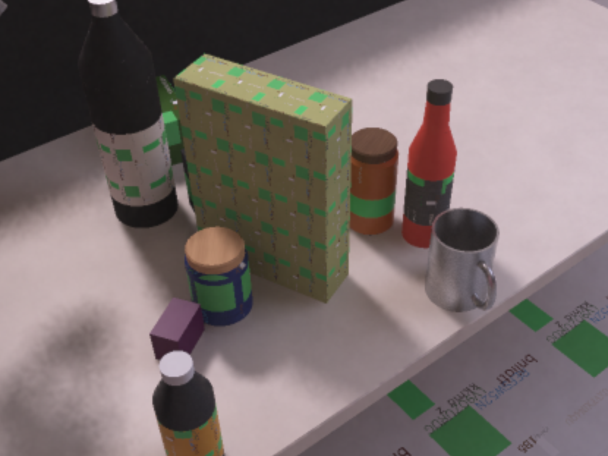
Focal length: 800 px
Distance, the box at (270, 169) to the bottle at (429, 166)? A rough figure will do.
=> ~21 centimetres
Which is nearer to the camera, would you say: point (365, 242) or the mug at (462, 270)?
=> the mug at (462, 270)
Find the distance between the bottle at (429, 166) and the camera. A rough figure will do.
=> ~97 centimetres
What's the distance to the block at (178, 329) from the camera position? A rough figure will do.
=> ~91 centimetres
